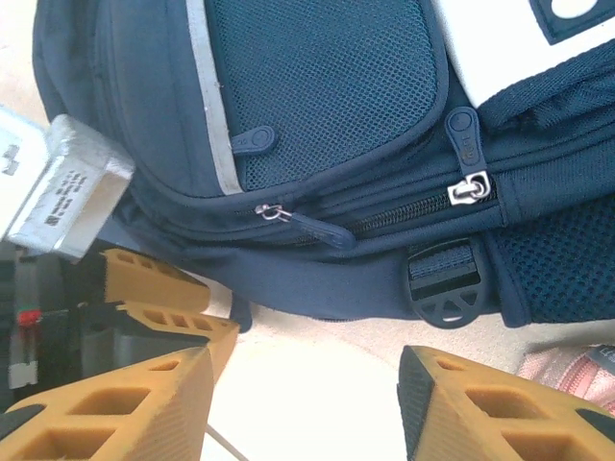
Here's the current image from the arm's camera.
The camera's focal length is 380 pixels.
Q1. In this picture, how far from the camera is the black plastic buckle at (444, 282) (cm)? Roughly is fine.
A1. 15

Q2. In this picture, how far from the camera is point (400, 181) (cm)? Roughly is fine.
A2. 15

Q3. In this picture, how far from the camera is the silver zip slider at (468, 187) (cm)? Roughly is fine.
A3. 15

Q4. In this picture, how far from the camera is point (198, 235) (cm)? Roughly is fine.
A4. 19

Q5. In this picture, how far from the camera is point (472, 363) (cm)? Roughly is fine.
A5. 8

